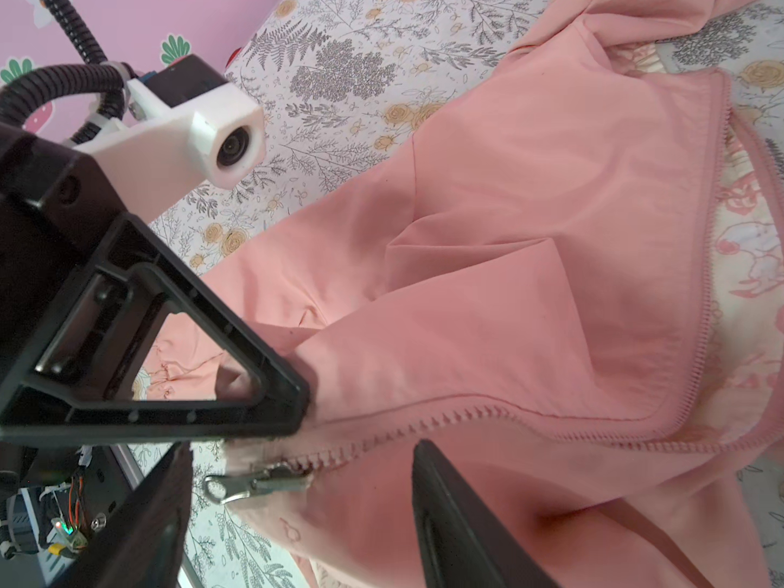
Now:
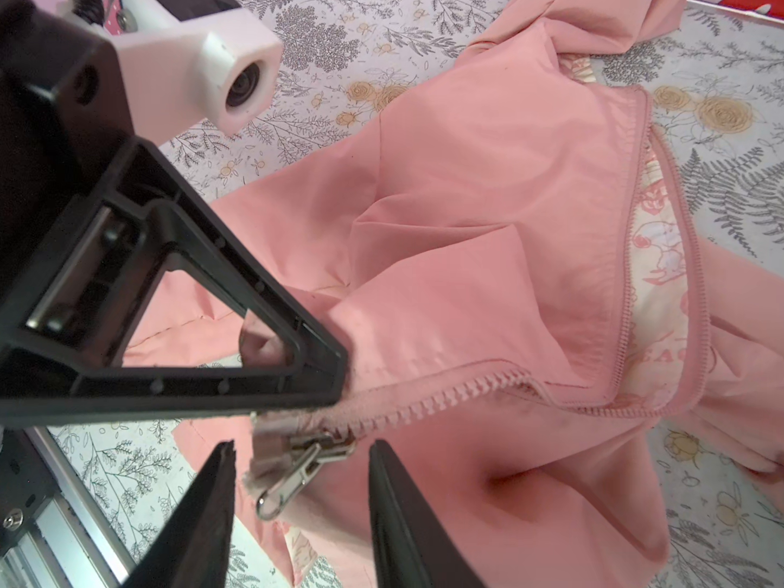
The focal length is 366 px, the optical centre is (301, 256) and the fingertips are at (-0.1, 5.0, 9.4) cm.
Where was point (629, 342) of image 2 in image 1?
[708, 365]
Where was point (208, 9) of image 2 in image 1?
[199, 90]
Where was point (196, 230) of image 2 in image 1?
[171, 285]
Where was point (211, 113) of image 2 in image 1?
[207, 175]
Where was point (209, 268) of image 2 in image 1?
[190, 313]
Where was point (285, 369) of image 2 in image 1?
[251, 401]
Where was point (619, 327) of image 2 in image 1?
[693, 348]
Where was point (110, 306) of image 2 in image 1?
[105, 350]
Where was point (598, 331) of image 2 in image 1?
[666, 353]
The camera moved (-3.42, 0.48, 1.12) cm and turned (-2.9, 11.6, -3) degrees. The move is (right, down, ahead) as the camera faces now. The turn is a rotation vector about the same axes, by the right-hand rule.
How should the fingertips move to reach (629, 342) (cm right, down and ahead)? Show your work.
Match in image 1: (708, 365)
Lens distortion: small
Corrected for the turn = (708, 365) rotated by (2.9, -11.6, 3) degrees = (563, 344)
Shift in x = 563 - 629 = -66 px
Pixels from centre = 563 - 301 = 262 px
Depth = (focal length * move right - pixels from centre * move ahead) / shift = (366 * (-3.42) - 262 * 1.12) / (-66) = (-1251.72 - 293.44) / (-66) = -1545.16 / (-66) = 23.4 cm
Right of the camera ~ 21.1 cm
Down from the camera ~ 5.1 cm
Offset = (right, down, depth) - fingertips = (21.1, 5.1, 23.4) - (-0.1, 5.0, 9.4) = (21.2, 0.1, 14.0) cm
Would the fingertips close on that exact spot? no
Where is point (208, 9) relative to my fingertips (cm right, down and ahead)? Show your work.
Match in image 1: (199, 90)
Lens distortion: small
Corrected for the turn = (199, 90) rotated by (2.9, -11.6, 3) degrees = (120, 45)
Shift in x = 120 - 208 = -88 px
Pixels from centre = 120 - 301 = -181 px
Depth = (focal length * move right - pixels from centre * move ahead) / shift = (366 * (-3.42) - (-181) * 1.12) / (-88) = (-1251.72 - (-202.72)) / (-88) = -1049 / (-88) = 11.9 cm
Right of the camera ~ -3.0 cm
Down from the camera ~ -7.5 cm
Offset = (right, down, depth) - fingertips = (-3.0, -7.5, 11.9) - (-0.1, 5.0, 9.4) = (-2.9, -12.5, 2.5) cm
Would the fingertips close on that exact spot? no
